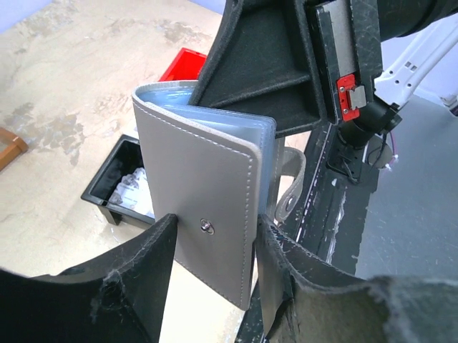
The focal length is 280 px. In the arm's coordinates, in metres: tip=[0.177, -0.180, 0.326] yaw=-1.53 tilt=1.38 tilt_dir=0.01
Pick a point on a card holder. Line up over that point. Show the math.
Card holder: at (207, 157)
Going straight down, the gripper lands at: (217, 220)
Offset right in the picture ≈ -0.010 m
Offset up in the picture ≈ 0.007 m
Picture right, in the arm's axes = (cos(yaw), sin(yaw)) = (cos(-1.53), sin(-1.53)) = (0.041, -0.999)
Picture up, in the arm's axes = (-sin(yaw), cos(yaw)) = (0.999, 0.041)
Move = offset right × picture right + offset up × picture up = -0.010 × (0.041, -0.999) + 0.007 × (0.999, 0.041) = (0.007, 0.010) m
Goal = tip + move = (0.177, -0.180) + (0.007, 0.010) = (0.184, -0.170) m
Distance to move = √(0.007² + 0.010²) = 0.012 m
Lined up before the move (within 0.02 m)? 0.012 < 0.02, so yes
